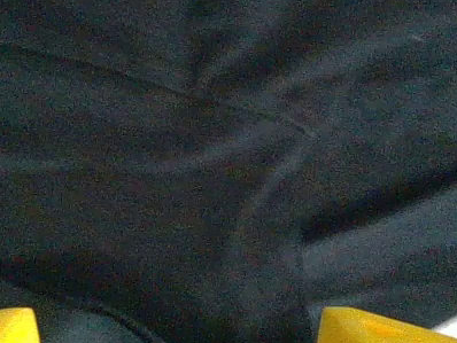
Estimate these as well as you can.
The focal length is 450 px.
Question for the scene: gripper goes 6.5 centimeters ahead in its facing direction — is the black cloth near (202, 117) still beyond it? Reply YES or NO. YES
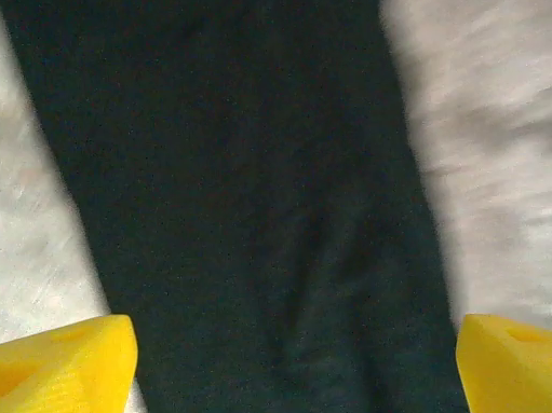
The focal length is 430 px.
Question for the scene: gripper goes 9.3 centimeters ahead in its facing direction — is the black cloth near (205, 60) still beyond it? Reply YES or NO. YES
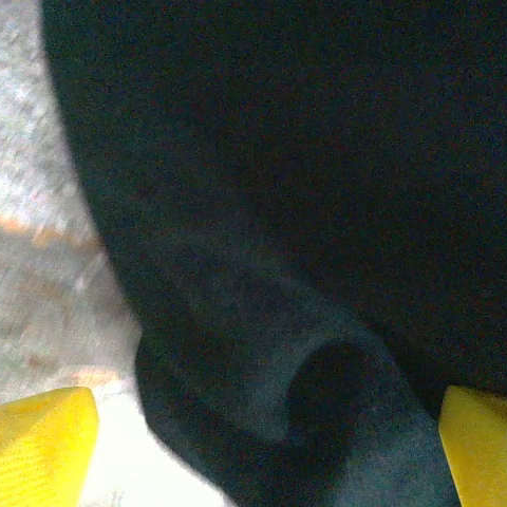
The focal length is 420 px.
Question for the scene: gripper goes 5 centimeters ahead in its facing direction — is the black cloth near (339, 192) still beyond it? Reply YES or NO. NO
